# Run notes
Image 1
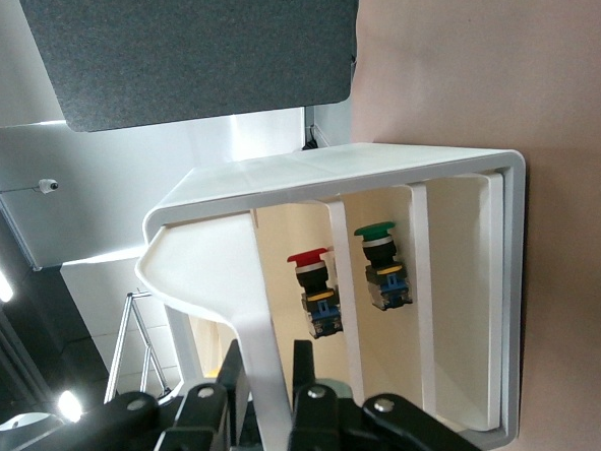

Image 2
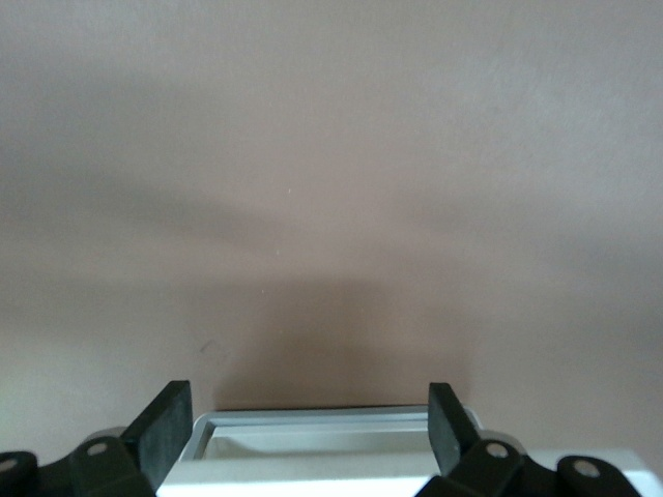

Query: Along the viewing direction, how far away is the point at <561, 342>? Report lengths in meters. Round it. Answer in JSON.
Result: {"value_m": 0.39}
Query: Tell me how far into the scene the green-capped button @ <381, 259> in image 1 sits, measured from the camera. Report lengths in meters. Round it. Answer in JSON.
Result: {"value_m": 0.37}
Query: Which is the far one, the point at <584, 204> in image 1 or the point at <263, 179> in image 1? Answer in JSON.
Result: {"value": "point at <263, 179> in image 1"}
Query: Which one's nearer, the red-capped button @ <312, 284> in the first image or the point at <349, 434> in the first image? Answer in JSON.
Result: {"value": "point at <349, 434> in the first image"}
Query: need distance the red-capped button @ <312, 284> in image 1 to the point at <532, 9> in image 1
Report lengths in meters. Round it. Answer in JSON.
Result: {"value_m": 0.27}
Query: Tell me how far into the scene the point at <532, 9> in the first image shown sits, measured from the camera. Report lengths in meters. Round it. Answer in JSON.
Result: {"value_m": 0.29}
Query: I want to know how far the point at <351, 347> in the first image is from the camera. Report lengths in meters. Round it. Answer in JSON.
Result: {"value_m": 0.33}
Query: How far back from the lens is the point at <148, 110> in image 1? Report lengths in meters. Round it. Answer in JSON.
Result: {"value_m": 2.49}
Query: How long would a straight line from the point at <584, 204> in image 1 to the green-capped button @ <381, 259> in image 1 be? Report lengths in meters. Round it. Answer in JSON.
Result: {"value_m": 0.16}
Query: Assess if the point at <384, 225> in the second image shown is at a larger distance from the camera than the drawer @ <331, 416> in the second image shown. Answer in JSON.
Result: {"value": false}
